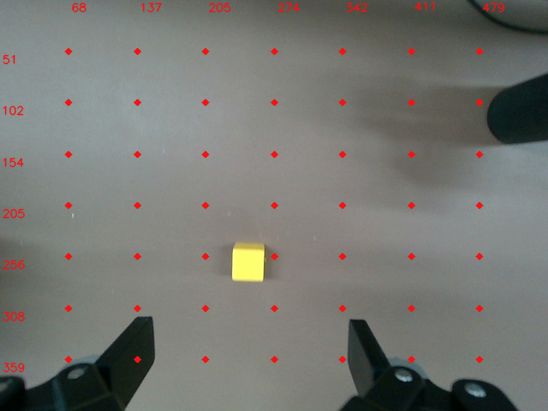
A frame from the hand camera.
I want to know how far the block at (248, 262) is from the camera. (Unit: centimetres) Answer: 52.1 cm
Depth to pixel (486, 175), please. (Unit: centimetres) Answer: 55.6 cm
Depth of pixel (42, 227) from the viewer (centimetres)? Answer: 56.3 cm
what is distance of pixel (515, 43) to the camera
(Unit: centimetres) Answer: 53.3 cm
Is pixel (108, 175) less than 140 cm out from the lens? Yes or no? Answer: yes
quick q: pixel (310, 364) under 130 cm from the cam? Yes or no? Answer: yes
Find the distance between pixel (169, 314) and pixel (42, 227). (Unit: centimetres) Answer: 26.5 cm
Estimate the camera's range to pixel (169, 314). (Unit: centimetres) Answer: 58.2 cm
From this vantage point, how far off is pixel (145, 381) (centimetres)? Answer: 59.7 cm
